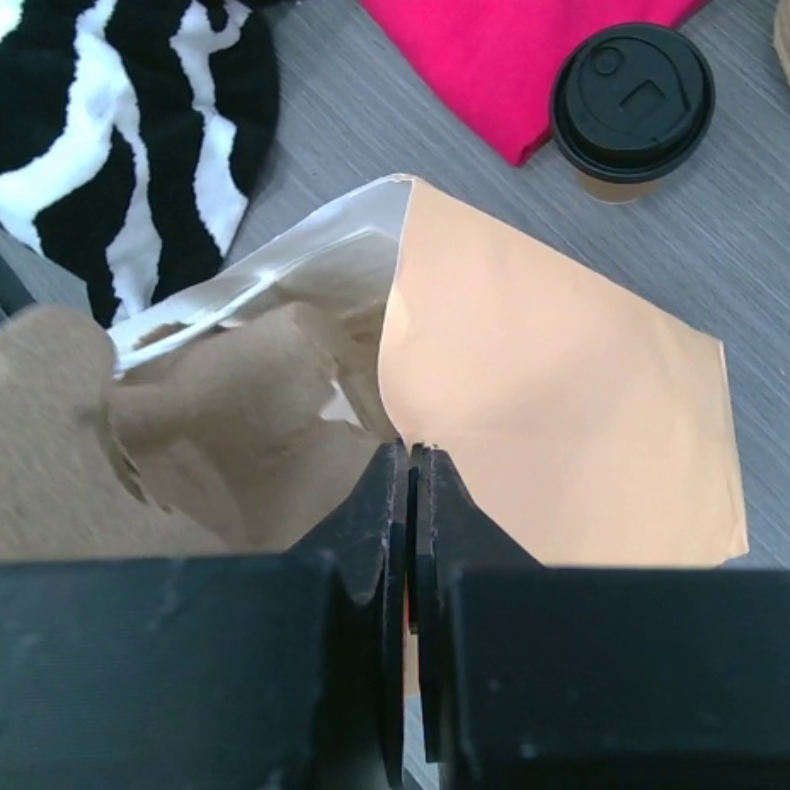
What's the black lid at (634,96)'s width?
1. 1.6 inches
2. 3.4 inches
2
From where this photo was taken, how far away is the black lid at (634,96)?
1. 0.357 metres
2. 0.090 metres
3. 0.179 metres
1
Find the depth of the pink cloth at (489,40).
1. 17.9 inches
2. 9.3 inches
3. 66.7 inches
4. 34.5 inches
1
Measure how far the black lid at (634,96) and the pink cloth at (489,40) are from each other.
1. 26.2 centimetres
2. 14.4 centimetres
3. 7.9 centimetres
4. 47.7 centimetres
2
